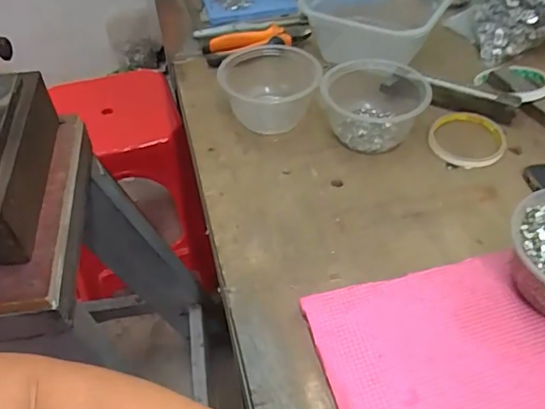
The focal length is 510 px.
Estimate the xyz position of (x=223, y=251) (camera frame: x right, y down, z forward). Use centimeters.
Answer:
(-4.6, 4.4, 48.1)

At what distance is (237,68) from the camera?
0.651m

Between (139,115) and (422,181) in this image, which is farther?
(139,115)

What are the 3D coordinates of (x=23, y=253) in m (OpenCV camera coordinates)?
(-0.249, 0.049, 0.511)

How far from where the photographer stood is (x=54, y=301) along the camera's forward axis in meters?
0.506

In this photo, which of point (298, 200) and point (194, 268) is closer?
point (298, 200)

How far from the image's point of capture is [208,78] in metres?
0.656

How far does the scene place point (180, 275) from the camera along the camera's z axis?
0.969 metres

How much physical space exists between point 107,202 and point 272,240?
1.263 ft

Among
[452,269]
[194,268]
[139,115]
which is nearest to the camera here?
[452,269]

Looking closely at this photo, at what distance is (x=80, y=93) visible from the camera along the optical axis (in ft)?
3.566

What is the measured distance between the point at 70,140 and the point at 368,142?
0.370 meters

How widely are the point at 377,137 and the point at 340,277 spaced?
0.626ft

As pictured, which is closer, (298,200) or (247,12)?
(298,200)

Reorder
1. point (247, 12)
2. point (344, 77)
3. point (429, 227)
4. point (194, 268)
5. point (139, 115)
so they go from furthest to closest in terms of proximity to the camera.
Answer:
point (194, 268) → point (139, 115) → point (247, 12) → point (344, 77) → point (429, 227)

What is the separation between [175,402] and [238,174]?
283 mm

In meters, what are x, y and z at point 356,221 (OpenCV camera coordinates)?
(0.082, 0.017, 0.500)

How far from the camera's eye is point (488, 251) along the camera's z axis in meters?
0.477

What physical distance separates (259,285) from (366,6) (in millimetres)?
536

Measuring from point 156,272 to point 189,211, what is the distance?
0.193m

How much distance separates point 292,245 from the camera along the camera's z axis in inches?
18.88

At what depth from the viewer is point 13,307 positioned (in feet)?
1.611

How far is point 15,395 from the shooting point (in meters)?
0.306
